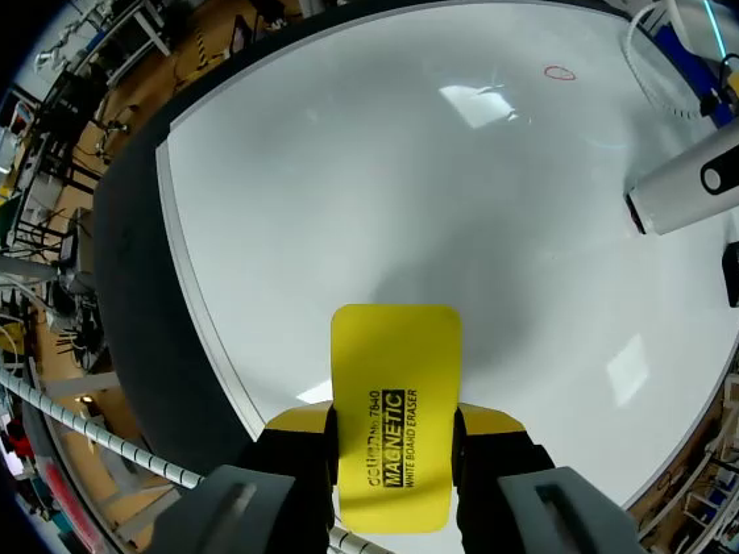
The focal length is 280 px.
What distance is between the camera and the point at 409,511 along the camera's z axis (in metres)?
0.083

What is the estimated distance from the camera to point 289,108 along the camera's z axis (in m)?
0.187

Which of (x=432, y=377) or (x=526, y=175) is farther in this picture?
(x=526, y=175)

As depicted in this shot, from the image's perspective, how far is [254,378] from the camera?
163 mm

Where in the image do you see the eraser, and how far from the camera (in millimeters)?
[391, 413], 91 millimeters

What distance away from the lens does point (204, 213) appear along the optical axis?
183 mm

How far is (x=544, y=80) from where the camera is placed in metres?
0.169

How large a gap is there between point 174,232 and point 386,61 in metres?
0.225

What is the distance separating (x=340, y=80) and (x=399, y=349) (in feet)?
0.690

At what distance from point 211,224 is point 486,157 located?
20.1 cm

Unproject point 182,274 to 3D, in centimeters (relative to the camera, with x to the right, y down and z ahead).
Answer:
(-14.5, -0.3, 17.9)

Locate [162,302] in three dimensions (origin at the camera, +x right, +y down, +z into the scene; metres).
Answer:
(-0.169, 0.018, 0.179)

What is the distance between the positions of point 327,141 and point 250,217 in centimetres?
7.5

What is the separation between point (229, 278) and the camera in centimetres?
17.3

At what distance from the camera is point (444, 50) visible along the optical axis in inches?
7.14

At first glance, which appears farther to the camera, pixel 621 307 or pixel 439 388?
pixel 621 307

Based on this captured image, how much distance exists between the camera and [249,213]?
17.7 centimetres

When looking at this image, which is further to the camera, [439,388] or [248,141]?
[248,141]
